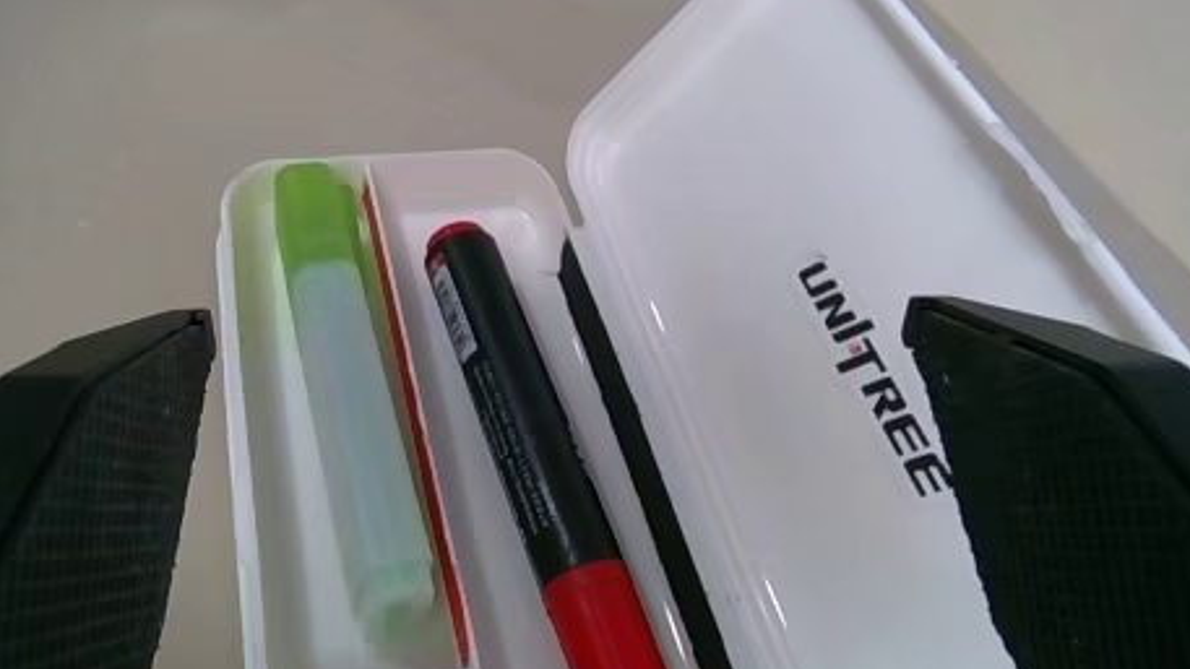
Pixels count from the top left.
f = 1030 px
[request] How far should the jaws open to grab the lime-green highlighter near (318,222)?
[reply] ~1.9 cm
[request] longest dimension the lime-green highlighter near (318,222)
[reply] ~11.5 cm
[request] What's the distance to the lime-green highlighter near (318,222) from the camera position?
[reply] ~24.7 cm
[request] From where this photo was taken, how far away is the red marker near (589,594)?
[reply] ~20.0 cm
